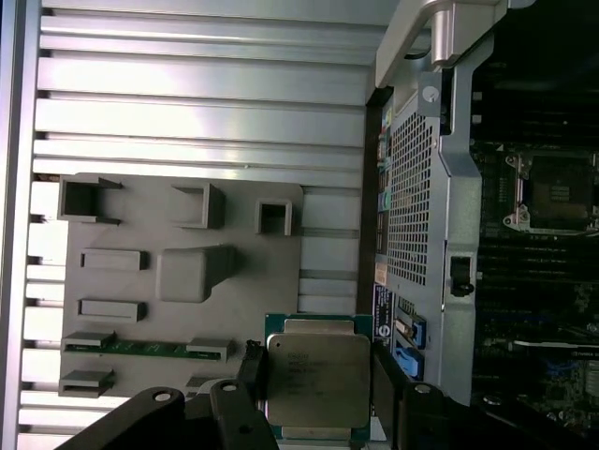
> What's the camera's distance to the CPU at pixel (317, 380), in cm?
I'd say 15.0 cm.
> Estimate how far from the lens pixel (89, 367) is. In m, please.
Pixel (89, 367) sits about 0.343 m away.
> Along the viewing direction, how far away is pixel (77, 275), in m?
Maybe 0.343 m.
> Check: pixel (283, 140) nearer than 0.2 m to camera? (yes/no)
No
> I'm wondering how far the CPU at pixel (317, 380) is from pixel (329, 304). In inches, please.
Looks like 8.0 in.
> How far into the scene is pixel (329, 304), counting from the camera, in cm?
Pixel (329, 304) sits about 35.2 cm away.
